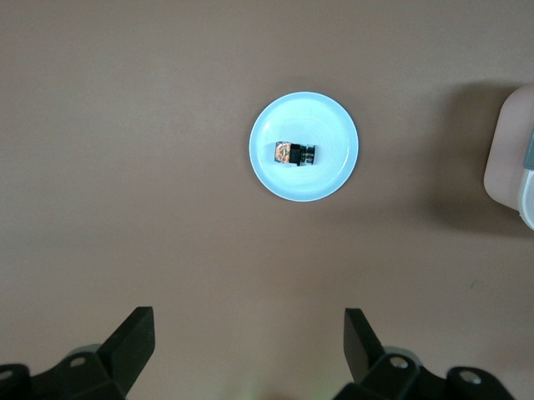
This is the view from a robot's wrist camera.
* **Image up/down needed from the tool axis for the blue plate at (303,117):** Up.
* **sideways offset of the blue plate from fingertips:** 6.7 cm right.
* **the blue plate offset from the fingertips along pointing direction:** 40.6 cm.
